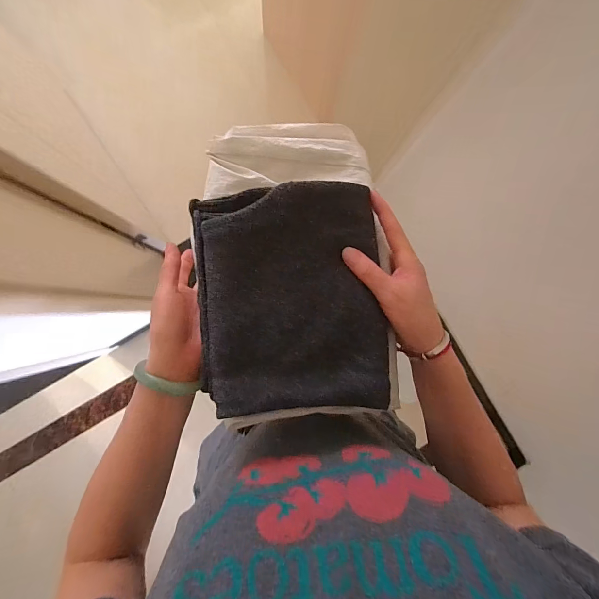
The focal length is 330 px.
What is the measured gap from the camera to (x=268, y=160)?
367 mm

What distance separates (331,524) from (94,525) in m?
0.23

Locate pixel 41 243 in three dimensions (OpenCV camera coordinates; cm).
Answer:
(-57.9, -12.5, 73.8)

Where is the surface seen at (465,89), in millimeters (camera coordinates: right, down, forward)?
(333, -422, 659)

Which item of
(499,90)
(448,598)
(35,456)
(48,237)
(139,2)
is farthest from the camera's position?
(139,2)

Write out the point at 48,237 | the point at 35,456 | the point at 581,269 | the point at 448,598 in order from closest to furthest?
1. the point at 448,598
2. the point at 581,269
3. the point at 48,237
4. the point at 35,456

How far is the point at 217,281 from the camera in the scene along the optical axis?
0.31 m

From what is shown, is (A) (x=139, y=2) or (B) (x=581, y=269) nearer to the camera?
(B) (x=581, y=269)

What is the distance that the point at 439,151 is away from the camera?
0.73m

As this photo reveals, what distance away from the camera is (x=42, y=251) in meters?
0.74

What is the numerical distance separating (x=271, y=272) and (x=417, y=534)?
234 millimetres

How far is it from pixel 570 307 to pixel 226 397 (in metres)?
0.51

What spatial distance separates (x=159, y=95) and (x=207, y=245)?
1.62 meters

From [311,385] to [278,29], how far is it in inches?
55.57

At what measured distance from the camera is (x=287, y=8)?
1109 mm

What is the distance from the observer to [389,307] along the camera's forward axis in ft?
1.04

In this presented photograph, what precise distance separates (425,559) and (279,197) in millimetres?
297

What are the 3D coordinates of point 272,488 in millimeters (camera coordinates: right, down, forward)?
(-22, 152, 265)

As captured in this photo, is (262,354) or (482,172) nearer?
(262,354)

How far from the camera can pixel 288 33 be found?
1.18m

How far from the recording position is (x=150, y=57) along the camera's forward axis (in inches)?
59.02

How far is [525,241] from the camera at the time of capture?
57.4 cm
